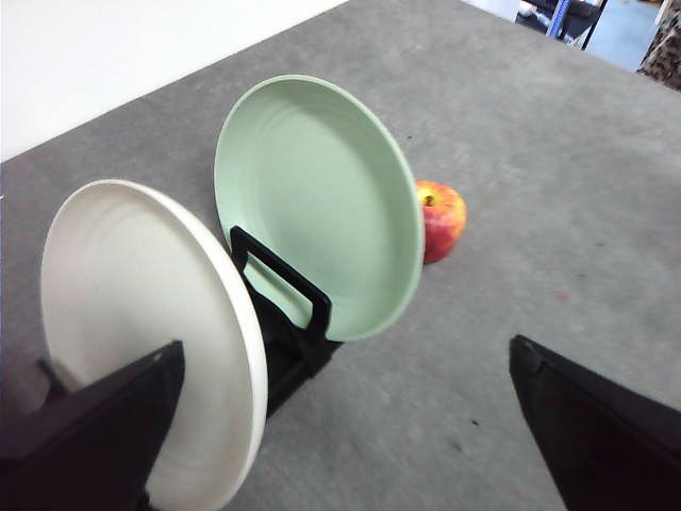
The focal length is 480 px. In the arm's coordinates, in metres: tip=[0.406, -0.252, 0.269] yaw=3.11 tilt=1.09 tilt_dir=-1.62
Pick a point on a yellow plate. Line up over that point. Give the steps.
Yellow plate: at (139, 308)
Where the gripper would land: below the image
Offset right in the image ≈ -0.133 m
Offset up in the image ≈ 0.120 m
Image right, in the arm's axes = (cos(yaw), sin(yaw)) = (cos(3.11), sin(3.11)) = (-1.000, 0.032)
Image up, in the arm's axes = (-sin(yaw), cos(yaw)) = (-0.032, -1.000)
Move = offset right * image right + offset up * image up = -0.133 * (-1.000, 0.032) + 0.120 * (-0.032, -1.000) = (0.129, -0.124) m
Goal = tip + move = (0.406, -0.252) + (0.129, -0.124) = (0.535, -0.376) m
Length of the move = sqrt(0.129^2 + (-0.124)^2) = 0.179 m
Already lined up (within 0.02 m)? 0.179 >= 0.02, so no
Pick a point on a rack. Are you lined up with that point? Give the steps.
Rack: at (283, 319)
Where the gripper would land: below the image
Offset right in the image ≈ -0.046 m
Offset up in the image ≈ 0.158 m
Image right, in the arm's axes = (cos(yaw), sin(yaw)) = (cos(3.11), sin(3.11)) = (-1.000, 0.032)
Image up, in the arm's axes = (-sin(yaw), cos(yaw)) = (-0.032, -1.000)
Move = offset right * image right + offset up * image up = -0.046 * (-1.000, 0.032) + 0.158 * (-0.032, -1.000) = (0.041, -0.159) m
Goal = tip + move = (0.406, -0.252) + (0.041, -0.159) = (0.447, -0.411) m
Length of the move = sqrt(0.041^2 + (-0.159)^2) = 0.164 m
Lined up (within 0.02 m)? 0.164 >= 0.02, so no
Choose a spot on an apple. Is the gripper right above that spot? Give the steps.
Apple: at (442, 217)
Where the gripper would land: below the image
Offset right in the image ≈ 0.091 m
Offset up in the image ≈ 0.249 m
Image right, in the arm's axes = (cos(yaw), sin(yaw)) = (cos(3.11), sin(3.11)) = (-1.000, 0.032)
Image up, in the arm's axes = (-sin(yaw), cos(yaw)) = (-0.032, -1.000)
Move = offset right * image right + offset up * image up = 0.091 * (-1.000, 0.032) + 0.249 * (-0.032, -1.000) = (-0.099, -0.246) m
Goal = tip + move = (0.406, -0.252) + (-0.099, -0.246) = (0.307, -0.498) m
Length of the move = sqrt((-0.099)^2 + (-0.246)^2) = 0.265 m
Lined up (within 0.02 m)? 0.265 >= 0.02, so no
